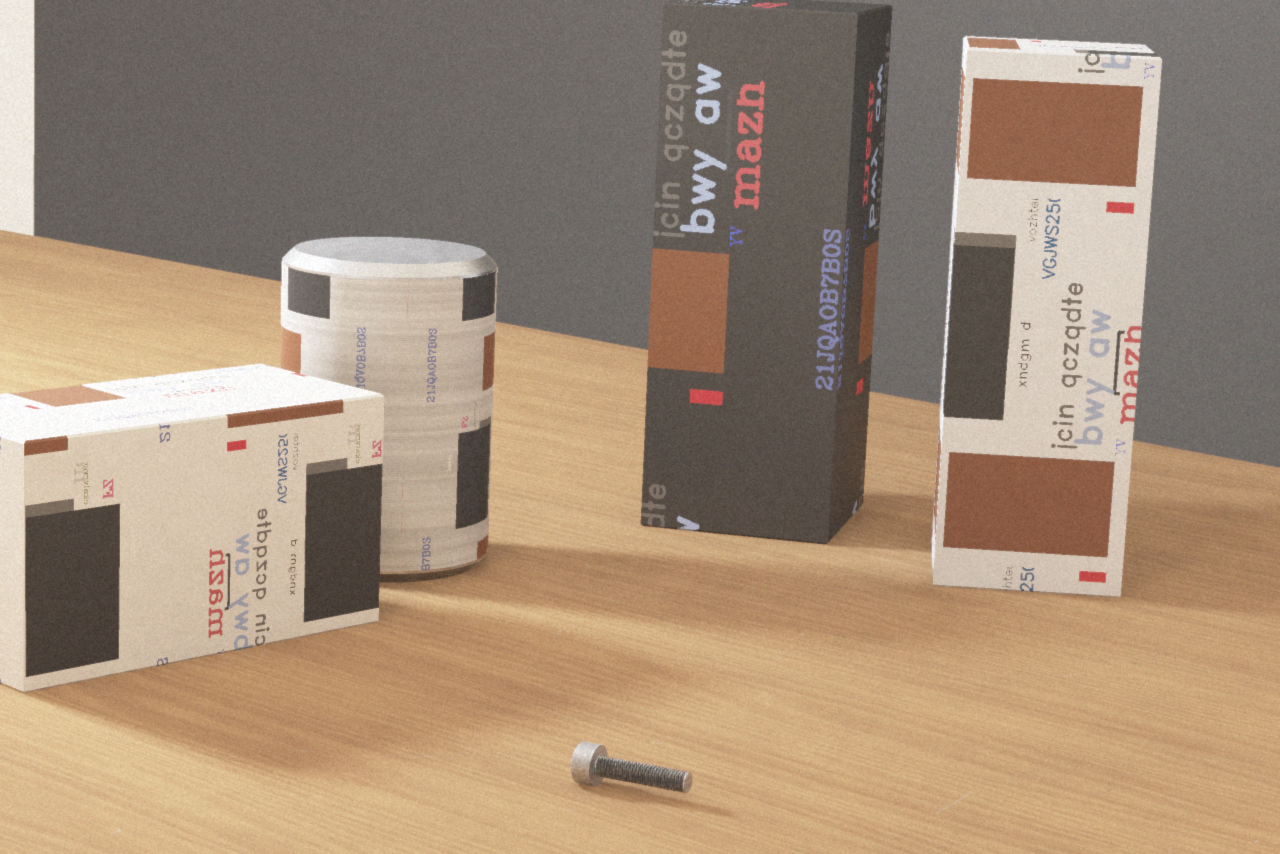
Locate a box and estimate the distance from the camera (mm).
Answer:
[183,519], 882 mm

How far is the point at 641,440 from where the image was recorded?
125.4 centimetres

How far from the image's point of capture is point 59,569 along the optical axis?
2.799ft

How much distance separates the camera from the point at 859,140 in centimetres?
106.6

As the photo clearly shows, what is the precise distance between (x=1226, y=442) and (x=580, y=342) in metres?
0.35

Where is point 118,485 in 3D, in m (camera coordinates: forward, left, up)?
(0.863, 0.154, -0.017)

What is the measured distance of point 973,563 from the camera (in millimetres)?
1021

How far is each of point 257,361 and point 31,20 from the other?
479.0 centimetres

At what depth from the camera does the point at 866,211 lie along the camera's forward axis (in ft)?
3.59

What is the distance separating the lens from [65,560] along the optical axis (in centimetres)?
85.4

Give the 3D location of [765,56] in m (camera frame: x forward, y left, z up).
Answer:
(1.051, -0.045, 0.134)

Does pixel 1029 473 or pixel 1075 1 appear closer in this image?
pixel 1029 473

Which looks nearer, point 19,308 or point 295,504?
point 295,504

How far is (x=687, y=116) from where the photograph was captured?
106.3 cm

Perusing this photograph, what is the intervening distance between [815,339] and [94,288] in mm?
647

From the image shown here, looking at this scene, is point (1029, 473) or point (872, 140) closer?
point (1029, 473)

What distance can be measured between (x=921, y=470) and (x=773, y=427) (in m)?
0.16

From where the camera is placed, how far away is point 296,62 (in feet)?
6.51
